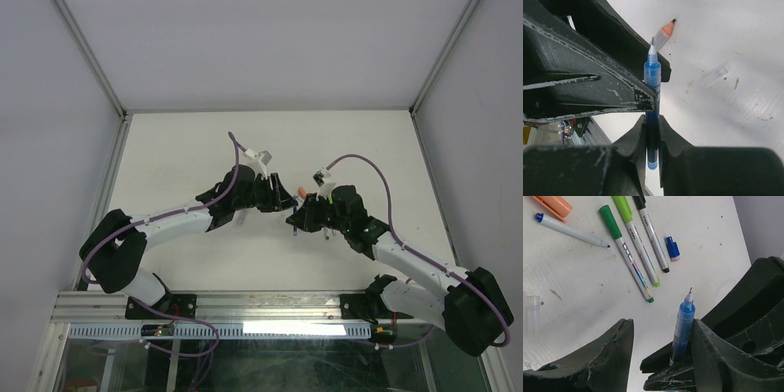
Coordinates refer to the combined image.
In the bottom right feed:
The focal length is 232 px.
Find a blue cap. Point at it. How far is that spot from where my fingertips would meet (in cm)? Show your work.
Where the fingertips would meet: pixel (661, 323), depth ≈ 14.9 cm
Blue cap: pixel (672, 248), depth ≈ 36.5 cm
Forward = object depth - fingertip depth = 36.5 - 14.9 = 21.6 cm
Right of the fingertips ≈ 1.9 cm
Down from the fingertips ≈ -9.2 cm
Total distance = sqrt(forward^2 + right^2 + down^2) = sqrt(21.6^2 + 1.9^2 + (-9.2)^2) = 23.6 cm
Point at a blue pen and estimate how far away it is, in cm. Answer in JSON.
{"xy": [683, 326], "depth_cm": 14.0}
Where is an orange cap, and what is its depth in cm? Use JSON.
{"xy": [551, 197], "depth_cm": 22.0}
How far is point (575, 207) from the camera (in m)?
0.258
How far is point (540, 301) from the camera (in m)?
0.228
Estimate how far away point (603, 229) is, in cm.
28.5
